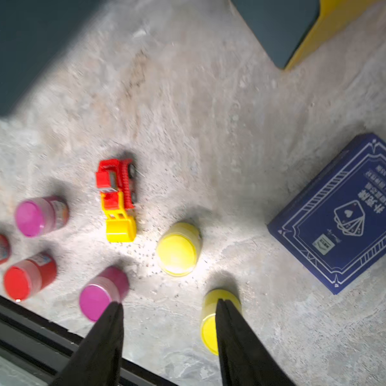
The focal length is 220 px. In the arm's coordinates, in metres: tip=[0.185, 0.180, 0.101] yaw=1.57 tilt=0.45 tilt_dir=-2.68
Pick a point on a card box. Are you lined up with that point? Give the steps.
Card box: pixel (356, 213)
Spot straight below the gripper: (185, 257)
Gap right in the image ≈ 0.115 m
Gap up in the image ≈ 0.034 m
Image right, in the arm's axes = (cos(yaw), sin(yaw)) = (cos(1.57), sin(1.57)) = (0.001, 1.000)
Image up, in the arm's axes = (-sin(yaw), cos(yaw)) = (-1.000, 0.001)
Move = gap right * image right + gap up * image up = 0.115 * (0.001, 1.000) + 0.034 * (-1.000, 0.001) = (-0.034, 0.115) m
Target = tip + move = (0.185, 0.180) + (-0.034, 0.115) = (0.151, 0.295) m
Distance to move = sqrt((-0.034)^2 + 0.115^2) = 0.120 m
Lined up (within 0.02 m)? 0.120 >= 0.02, so no
